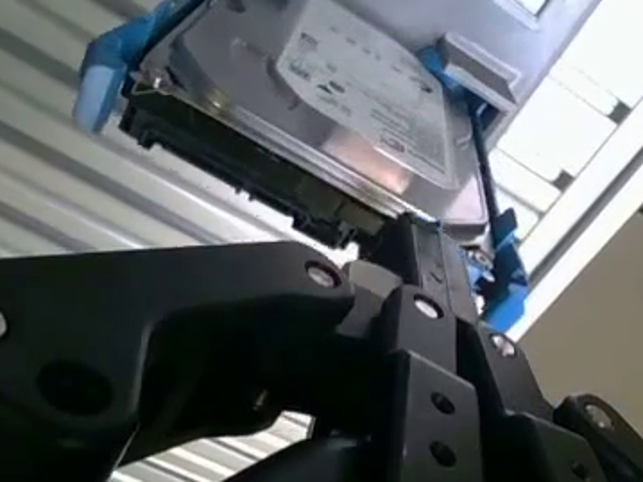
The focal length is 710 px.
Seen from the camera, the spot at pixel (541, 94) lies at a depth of twelve inches.
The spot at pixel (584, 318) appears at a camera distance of fifty-two inches.
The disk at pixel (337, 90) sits eight inches from the camera.
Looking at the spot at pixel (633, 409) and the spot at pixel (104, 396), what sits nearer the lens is the spot at pixel (104, 396).
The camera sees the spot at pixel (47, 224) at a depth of fourteen inches.
